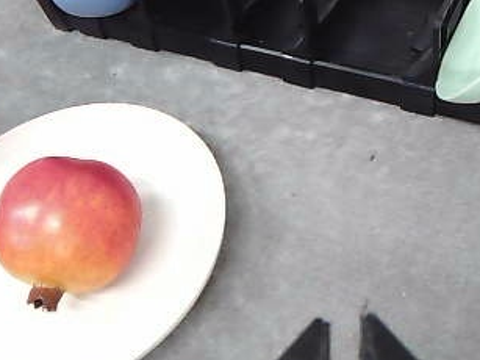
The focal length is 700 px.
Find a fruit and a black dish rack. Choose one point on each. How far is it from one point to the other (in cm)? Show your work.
Fruit: pixel (68, 216), depth ≈ 37.2 cm
Black dish rack: pixel (341, 21), depth ≈ 51.4 cm
Difference across the image ≈ 19.6 cm
Depth difference = 51.4 - 37.2 = 14.2 cm
Total distance = sqrt(difference across the image^2 + depth difference^2) = sqrt(19.6^2 + 14.2^2) = 24.2 cm
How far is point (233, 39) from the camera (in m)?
0.490
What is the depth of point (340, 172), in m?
0.446
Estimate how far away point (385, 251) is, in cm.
41.0
